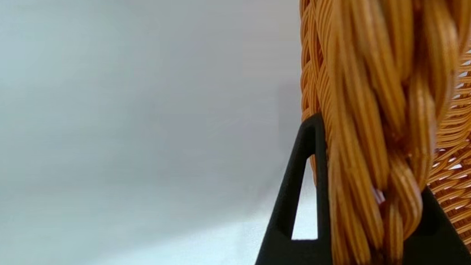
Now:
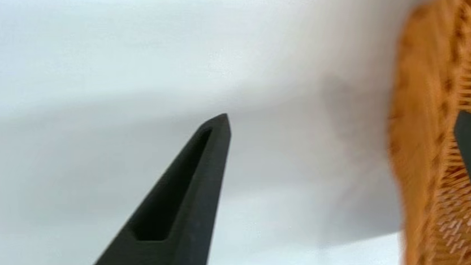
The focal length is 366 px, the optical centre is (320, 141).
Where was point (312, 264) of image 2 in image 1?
[231, 257]
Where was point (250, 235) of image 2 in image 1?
[160, 233]
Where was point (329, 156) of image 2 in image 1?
[249, 144]
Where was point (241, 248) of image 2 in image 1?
[149, 248]
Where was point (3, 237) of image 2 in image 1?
out of view
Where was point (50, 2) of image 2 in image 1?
out of view
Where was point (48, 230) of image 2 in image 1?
out of view
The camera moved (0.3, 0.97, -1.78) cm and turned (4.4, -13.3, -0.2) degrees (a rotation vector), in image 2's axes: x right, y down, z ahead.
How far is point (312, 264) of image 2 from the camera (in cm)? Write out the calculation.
Match in image 1: (231, 257)
Lens distortion: small
With the camera's turn undone = (231, 257) rotated by (-4.4, 13.3, 0.2) degrees = (316, 285)
Parallax in y = 285 - 264 = 21 px
Pixels from centre = 285 - 141 = 144 px
Depth = (focal length * move down - pixels from centre * move ahead) / parallax = (366 * 0.97 - 144 * (-1.78)) / 21 = (355.02 - (-256.32)) / 21 = 611.34 / 21 = 29.1 cm
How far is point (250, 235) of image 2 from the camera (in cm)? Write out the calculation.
Match in image 1: (160, 233)
Lens distortion: small
With the camera's turn undone = (160, 233) rotated by (-4.4, 13.3, 0.2) degrees = (251, 256)
Parallax in y = 256 - 235 = 21 px
Pixels from centre = 256 - 141 = 115 px
Depth = (focal length * move down - pixels from centre * move ahead) / parallax = (366 * 0.97 - 115 * (-1.78)) / 21 = (355.02 - (-204.7)) / 21 = 559.72 / 21 = 26.7 cm
